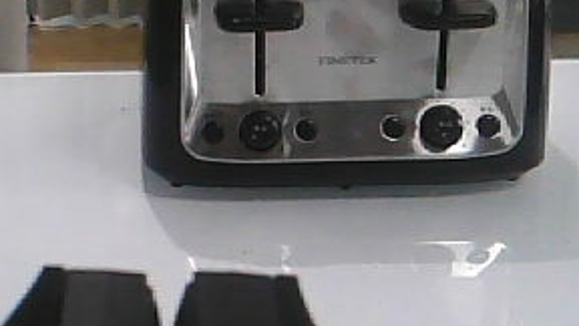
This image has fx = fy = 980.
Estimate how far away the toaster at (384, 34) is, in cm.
61.7
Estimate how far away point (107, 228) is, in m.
0.62
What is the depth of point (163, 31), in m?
0.62
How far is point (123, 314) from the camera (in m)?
0.11
